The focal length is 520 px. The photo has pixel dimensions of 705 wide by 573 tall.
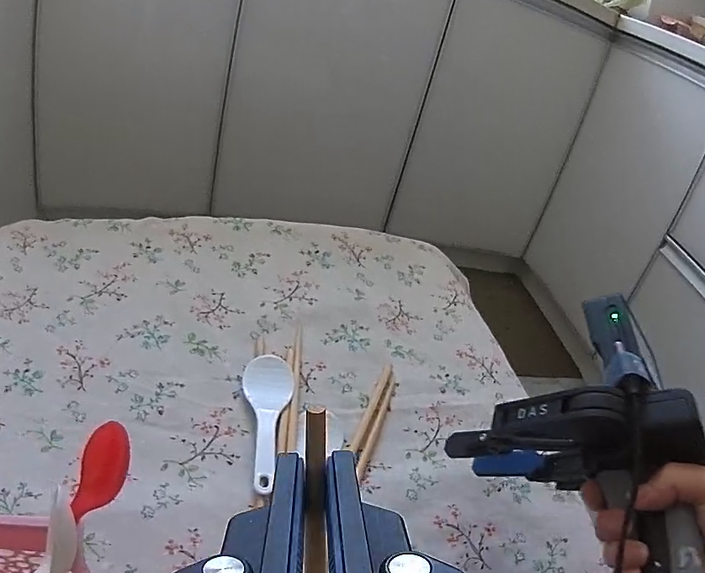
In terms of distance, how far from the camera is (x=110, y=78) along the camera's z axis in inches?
34.67

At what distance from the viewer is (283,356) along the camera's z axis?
48.8 cm

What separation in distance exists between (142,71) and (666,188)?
1040 mm

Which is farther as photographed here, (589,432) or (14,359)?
(14,359)

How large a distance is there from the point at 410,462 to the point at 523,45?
3.100 ft

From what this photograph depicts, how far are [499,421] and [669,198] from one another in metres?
0.828

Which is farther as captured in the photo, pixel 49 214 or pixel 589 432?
pixel 49 214

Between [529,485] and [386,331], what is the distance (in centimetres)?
22.2

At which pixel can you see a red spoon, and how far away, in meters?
(101, 472), 0.200 meters

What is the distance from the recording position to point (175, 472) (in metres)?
0.354

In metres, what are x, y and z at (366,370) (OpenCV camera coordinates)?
(0.014, 0.081, 0.499)

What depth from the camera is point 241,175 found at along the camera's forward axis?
1.069 meters

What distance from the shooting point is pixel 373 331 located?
54.9 centimetres

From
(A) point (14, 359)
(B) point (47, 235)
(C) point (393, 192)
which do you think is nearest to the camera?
(A) point (14, 359)

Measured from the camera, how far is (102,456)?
20.0 centimetres

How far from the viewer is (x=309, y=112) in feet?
3.324

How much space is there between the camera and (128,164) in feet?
3.265

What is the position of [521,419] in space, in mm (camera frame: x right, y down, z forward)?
(98, 74, 280)
